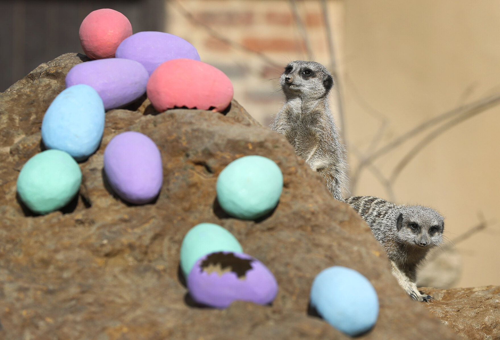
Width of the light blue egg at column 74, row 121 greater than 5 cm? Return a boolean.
true
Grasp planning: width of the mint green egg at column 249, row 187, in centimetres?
7.8
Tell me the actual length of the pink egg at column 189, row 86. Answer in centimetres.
10.7
